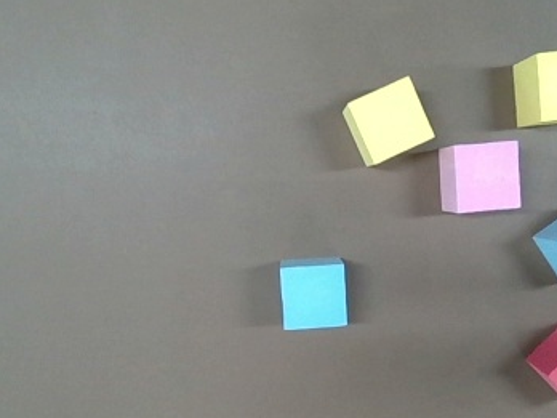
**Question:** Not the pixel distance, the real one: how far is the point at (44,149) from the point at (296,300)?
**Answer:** Approximately 0.295 meters.

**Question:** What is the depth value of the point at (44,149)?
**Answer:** I'd say 0.635 meters.

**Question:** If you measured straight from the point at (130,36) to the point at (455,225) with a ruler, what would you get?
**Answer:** About 0.375 meters apart.

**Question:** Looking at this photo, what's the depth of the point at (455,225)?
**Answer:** The depth is 0.631 meters.

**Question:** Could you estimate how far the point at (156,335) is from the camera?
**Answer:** 0.639 meters from the camera.

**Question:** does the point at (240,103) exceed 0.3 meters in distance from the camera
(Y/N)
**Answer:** Y

